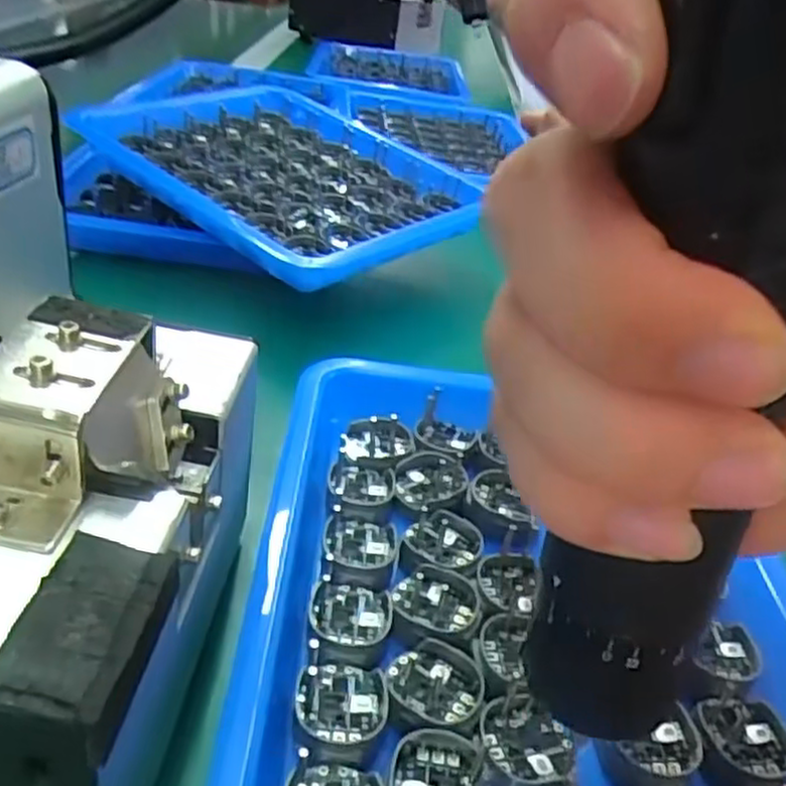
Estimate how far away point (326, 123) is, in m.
0.440
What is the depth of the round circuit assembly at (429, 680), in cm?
21.4
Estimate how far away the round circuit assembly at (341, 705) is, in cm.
20.5
